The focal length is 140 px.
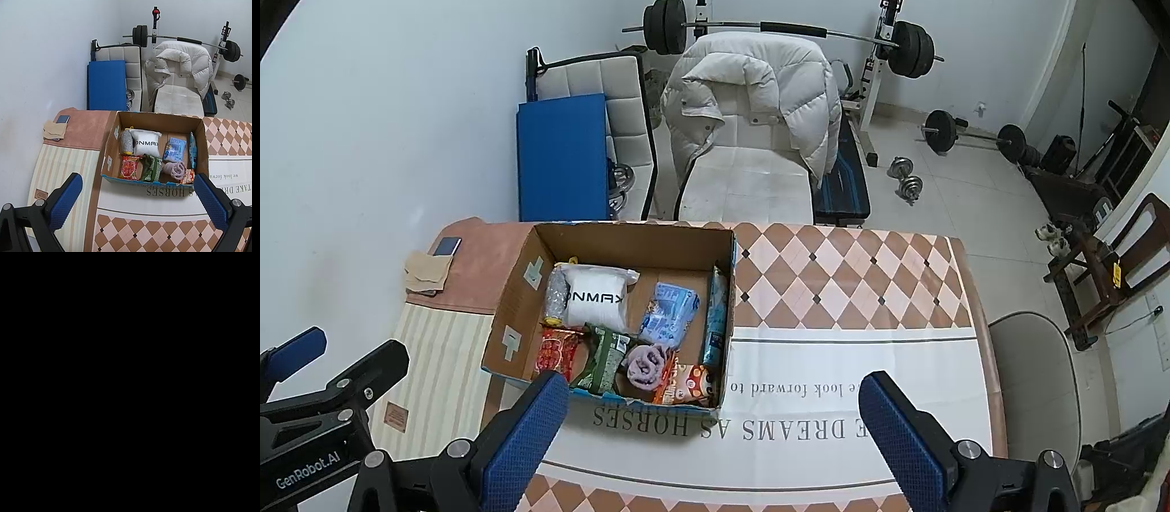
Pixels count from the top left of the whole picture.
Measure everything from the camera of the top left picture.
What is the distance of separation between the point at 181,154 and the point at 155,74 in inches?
34.71

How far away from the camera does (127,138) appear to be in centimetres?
52.5

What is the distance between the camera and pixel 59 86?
0.71 m

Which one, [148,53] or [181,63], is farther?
[148,53]

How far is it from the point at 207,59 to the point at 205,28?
3.721 ft

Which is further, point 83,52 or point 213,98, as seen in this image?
point 213,98

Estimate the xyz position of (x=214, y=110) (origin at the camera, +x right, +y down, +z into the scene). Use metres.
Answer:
(1.055, -0.205, 1.396)

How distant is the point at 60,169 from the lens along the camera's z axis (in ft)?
1.74

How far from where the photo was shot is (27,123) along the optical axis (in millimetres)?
499

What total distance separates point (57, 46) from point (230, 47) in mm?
1963

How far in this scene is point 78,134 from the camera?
2.059 feet

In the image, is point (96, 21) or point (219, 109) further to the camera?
point (219, 109)

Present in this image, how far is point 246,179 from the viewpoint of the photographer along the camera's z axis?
0.39 m

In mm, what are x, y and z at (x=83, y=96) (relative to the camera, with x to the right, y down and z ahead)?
(-330, -233, 1008)

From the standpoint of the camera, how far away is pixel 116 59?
103.1cm

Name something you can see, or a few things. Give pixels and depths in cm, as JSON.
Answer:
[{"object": "open cardboard box", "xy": [204, 143], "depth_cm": 42.2}, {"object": "rolled purple cloth", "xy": [174, 169], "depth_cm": 39.6}, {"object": "checked tablecloth", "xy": [236, 136], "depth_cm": 51.8}]

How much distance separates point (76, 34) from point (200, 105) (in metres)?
1.11

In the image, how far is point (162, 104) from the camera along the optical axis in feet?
3.52
